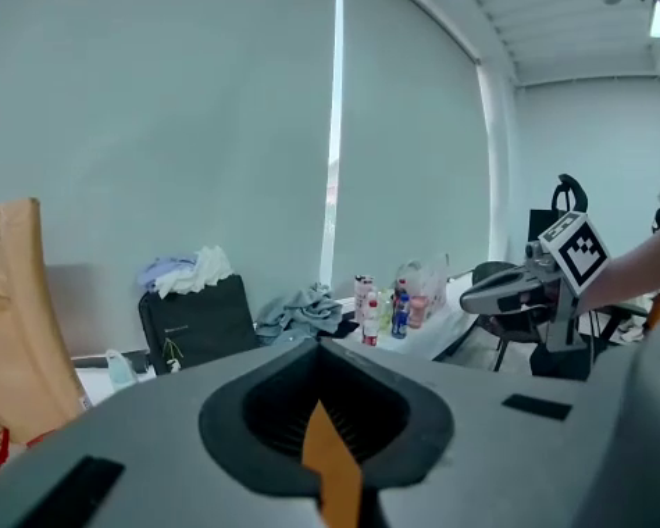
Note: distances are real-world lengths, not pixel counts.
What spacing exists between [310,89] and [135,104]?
63.1 centimetres

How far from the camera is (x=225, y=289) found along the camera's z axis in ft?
1.961

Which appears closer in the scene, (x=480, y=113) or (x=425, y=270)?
(x=425, y=270)

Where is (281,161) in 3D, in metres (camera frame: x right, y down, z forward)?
(-0.175, -0.371, 0.693)

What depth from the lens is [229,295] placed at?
0.604 m

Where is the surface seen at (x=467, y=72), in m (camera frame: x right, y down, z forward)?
(1.283, -1.652, 1.248)

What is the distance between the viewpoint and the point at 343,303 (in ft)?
3.452

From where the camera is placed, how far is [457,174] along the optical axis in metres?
1.337

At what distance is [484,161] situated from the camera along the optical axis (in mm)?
1565

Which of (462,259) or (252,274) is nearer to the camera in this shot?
(252,274)

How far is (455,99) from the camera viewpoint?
118.4 cm

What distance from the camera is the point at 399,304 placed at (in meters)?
0.933

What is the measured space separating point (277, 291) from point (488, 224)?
2059mm

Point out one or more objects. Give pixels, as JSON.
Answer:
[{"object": "orange cushion", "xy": [331, 471]}]

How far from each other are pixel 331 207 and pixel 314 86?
0.514 m

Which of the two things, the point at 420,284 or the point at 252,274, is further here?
the point at 420,284

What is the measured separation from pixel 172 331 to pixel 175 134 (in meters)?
0.588

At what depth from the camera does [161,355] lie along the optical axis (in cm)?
46.5
